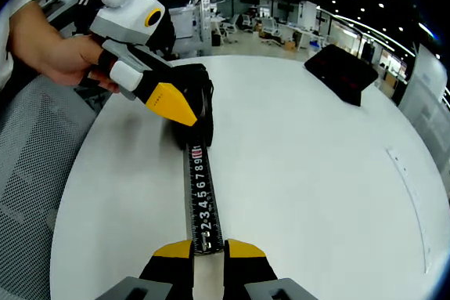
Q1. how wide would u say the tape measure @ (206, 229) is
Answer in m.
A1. 0.023 meters

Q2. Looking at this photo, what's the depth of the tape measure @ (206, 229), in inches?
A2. 4.6 inches

